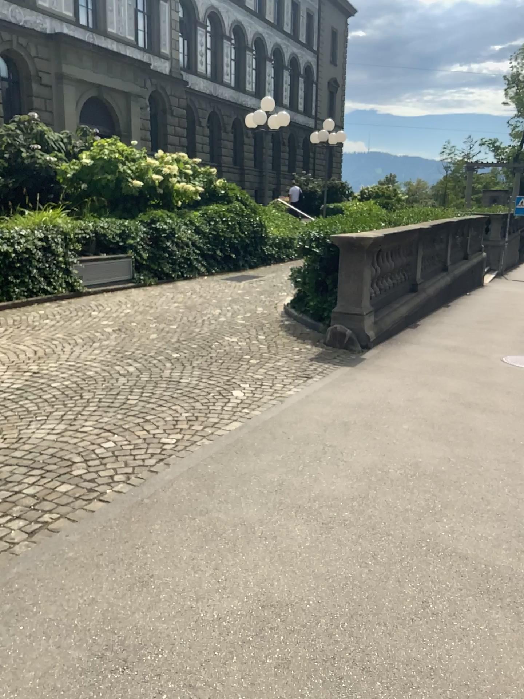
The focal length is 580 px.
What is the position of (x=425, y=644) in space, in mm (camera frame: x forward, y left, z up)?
(2055, -582, -1068)

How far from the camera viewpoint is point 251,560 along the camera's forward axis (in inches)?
98.4

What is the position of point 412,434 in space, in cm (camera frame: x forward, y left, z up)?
(414, -108, -66)

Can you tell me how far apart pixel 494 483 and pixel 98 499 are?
7.43 feet

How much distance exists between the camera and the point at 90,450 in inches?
143

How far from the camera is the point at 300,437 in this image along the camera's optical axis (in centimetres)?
399

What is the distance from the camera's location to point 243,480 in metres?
3.28

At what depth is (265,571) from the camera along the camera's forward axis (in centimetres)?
243

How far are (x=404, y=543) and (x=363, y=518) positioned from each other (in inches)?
10.5

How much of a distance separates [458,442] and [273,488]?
5.15ft

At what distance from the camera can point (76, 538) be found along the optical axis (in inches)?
103

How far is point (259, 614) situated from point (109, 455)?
171 cm

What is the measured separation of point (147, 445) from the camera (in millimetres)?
3740

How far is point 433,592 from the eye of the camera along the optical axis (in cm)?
234

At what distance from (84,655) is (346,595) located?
39.0 inches

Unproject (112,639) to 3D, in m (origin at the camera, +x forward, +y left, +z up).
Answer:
(2.00, 0.51, -1.02)

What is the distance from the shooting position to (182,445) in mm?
3773

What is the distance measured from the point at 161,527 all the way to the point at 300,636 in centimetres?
93
